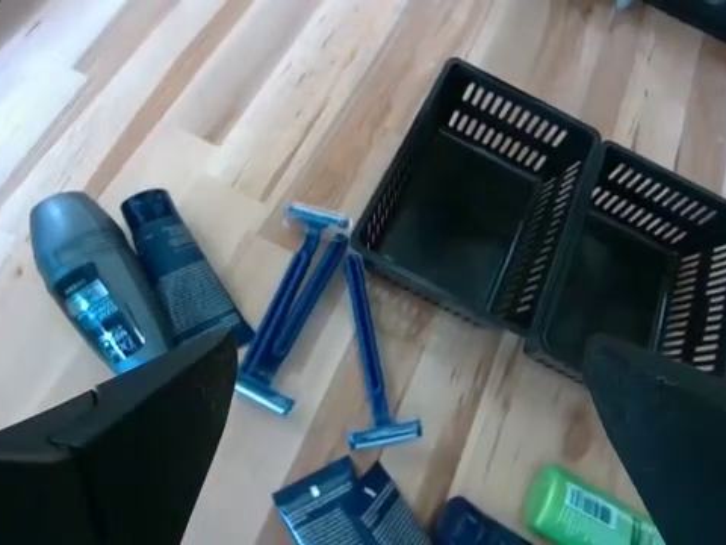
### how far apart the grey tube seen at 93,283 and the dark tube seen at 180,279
About 4.3 centimetres.

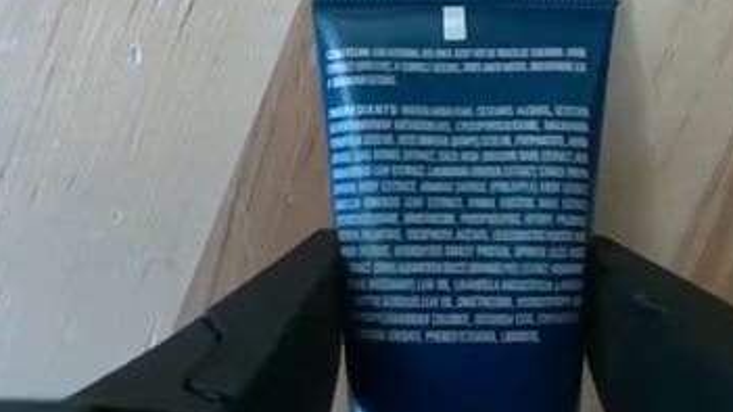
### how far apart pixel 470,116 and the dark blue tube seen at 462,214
About 1.3 centimetres.

